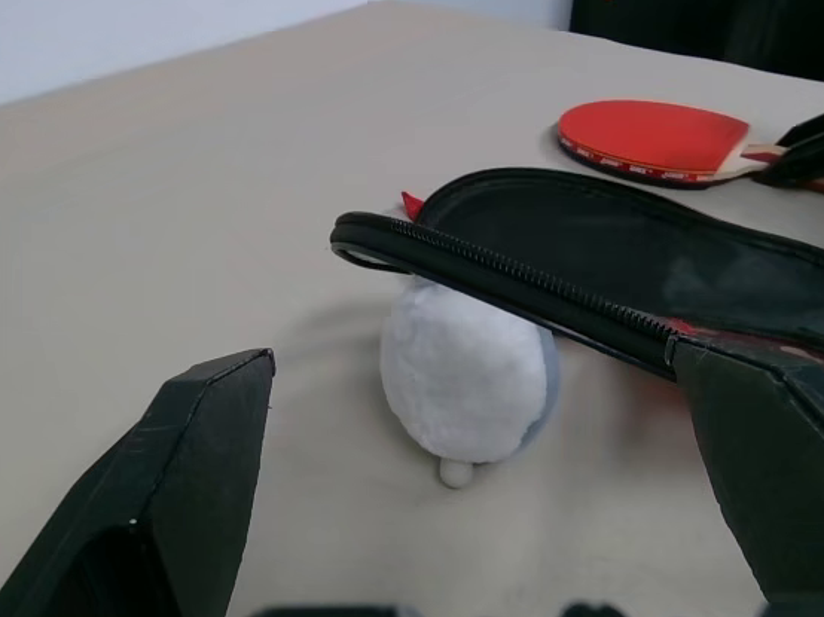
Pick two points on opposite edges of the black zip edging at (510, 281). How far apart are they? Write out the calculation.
Real size ≈ 1.2 cm
Opposite edges: (501, 307), (518, 260)
Apparent size = sqrt((518 - 501)^2 + (307 - 260)^2) = 50 px
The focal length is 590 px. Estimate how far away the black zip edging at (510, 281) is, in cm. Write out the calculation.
Distance = focal length * real size / apparent size = 590 * 1.2 / 50 = 14.2 cm
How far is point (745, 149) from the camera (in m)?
0.424
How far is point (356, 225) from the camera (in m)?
0.150
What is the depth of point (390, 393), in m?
0.202
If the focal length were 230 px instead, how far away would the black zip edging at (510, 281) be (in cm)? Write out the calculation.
Distance = focal length * real size / apparent size = 230 * 1.2 / 50 = 5.5 cm
